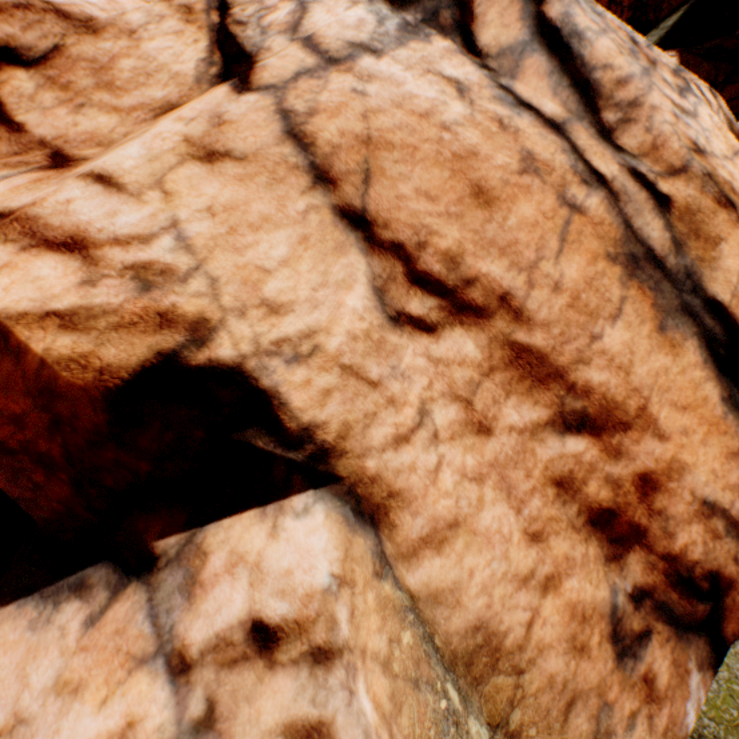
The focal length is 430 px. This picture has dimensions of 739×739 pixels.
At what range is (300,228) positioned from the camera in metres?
3.29

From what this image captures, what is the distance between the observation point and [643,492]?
155 inches

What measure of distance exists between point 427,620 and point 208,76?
17.2 feet

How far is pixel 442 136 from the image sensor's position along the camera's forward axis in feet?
12.9

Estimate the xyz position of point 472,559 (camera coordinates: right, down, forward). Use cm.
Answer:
(78, 143, 324)

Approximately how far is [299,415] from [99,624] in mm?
1637

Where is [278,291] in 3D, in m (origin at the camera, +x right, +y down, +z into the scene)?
(-0.66, -0.57, 3.11)

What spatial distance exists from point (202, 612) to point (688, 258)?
546cm

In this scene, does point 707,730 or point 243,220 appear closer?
point 243,220

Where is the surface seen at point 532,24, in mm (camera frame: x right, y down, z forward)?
(1863, -3928, 4630)

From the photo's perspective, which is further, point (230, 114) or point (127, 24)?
point (127, 24)

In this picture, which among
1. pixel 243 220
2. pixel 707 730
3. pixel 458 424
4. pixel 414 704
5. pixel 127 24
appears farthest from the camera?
pixel 127 24

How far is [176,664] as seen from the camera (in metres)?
2.36

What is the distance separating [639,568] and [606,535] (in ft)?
1.50

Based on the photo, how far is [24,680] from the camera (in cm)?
254

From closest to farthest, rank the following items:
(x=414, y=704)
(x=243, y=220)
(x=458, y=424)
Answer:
(x=414, y=704), (x=243, y=220), (x=458, y=424)

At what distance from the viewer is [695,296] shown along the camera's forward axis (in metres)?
4.39

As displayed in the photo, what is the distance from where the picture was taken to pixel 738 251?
15.2ft

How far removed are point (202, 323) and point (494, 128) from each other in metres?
3.43

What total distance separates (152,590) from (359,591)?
48.8 inches

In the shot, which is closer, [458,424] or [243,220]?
[243,220]

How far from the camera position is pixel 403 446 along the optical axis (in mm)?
3200

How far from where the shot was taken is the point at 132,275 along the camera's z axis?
2.87 metres
